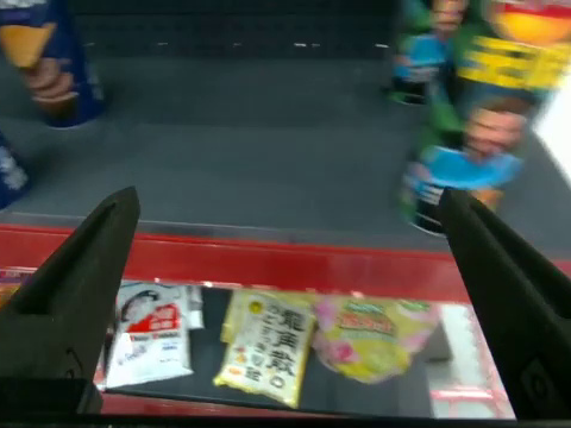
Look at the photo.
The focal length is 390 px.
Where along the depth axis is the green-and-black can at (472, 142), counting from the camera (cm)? 22.7 centimetres
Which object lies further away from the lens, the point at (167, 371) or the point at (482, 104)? the point at (167, 371)
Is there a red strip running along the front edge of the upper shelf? Yes, there is.
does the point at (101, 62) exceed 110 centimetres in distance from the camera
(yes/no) no
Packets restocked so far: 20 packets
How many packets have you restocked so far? 20 packets
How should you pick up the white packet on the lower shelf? Grip it gently by its edges so that you don't crush or tear it.
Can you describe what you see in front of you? I see a dark store-style shelf with blue and green cans on top, a red edge strip, and several small packets on the level below, with my black gripper fingers on both sides.
